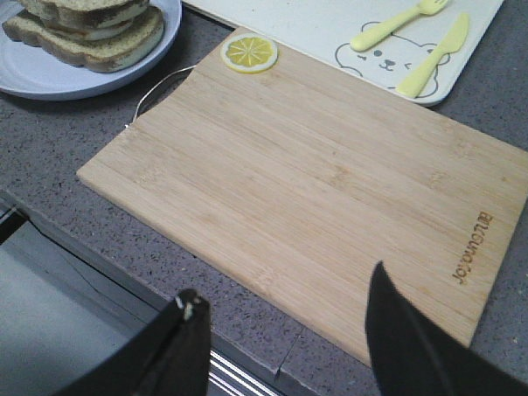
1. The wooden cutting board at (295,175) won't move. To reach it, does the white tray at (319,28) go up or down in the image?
down
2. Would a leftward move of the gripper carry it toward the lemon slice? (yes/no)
yes
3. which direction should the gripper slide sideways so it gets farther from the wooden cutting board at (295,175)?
left
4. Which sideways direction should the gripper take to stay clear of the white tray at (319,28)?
left
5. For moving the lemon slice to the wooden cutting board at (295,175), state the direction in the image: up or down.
down
